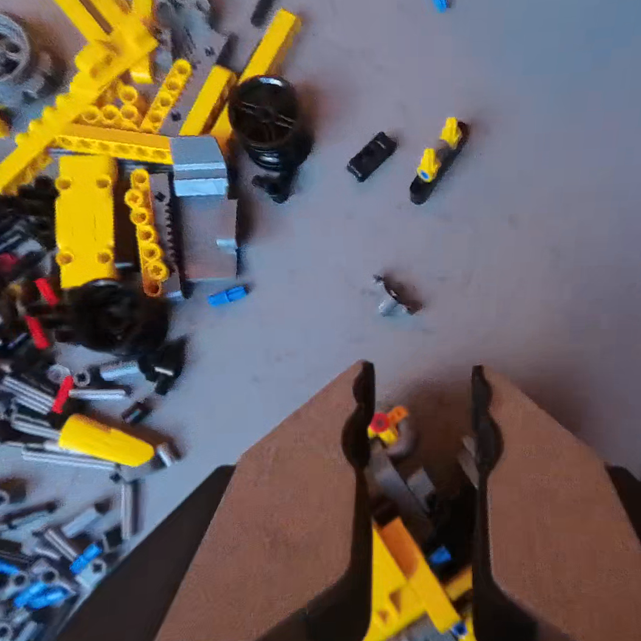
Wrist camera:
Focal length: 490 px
The spot at pixel (x=87, y=362) has a depth from the camera of 9.6 inches.
Relative to the camera, the spot at pixel (x=473, y=108) sits at a depth of 9.3 inches.
Of the spot at pixel (x=187, y=148) and the spot at pixel (x=448, y=615), the camera is closer to the spot at pixel (x=448, y=615).
